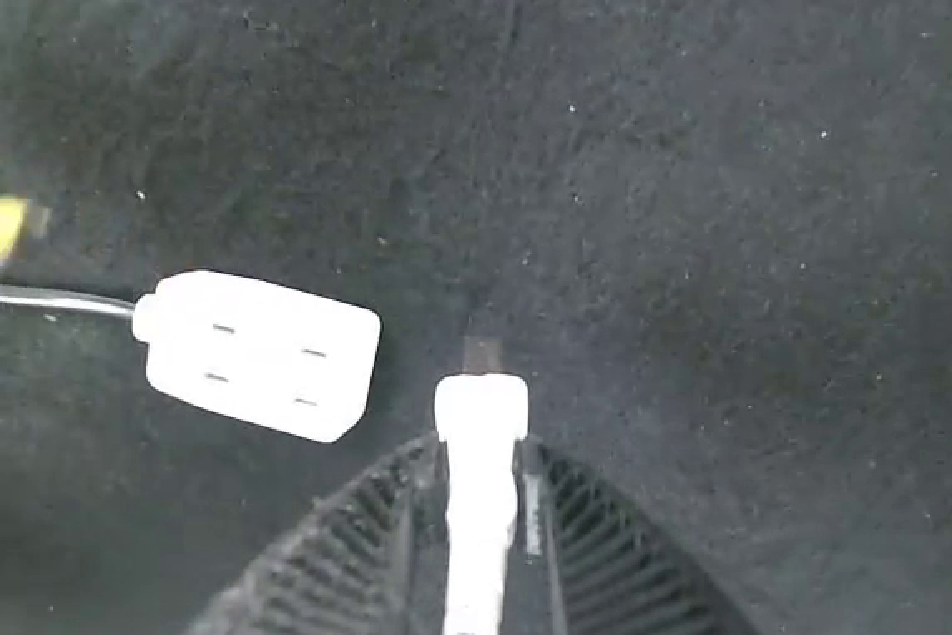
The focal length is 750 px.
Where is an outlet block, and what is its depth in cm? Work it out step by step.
Position in the image: (258, 354)
Opposite edges: (134, 319), (370, 382)
Span in the image = √((370 - 134)² + (382 - 319)²) = 244 px
Real span ≈ 6.1 cm
Depth = focal length × real span / span in the image = 750 × 6.1 / 244 = 18.8 cm
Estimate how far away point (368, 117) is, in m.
0.176
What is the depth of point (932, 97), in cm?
17.0
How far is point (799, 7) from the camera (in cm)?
16.6
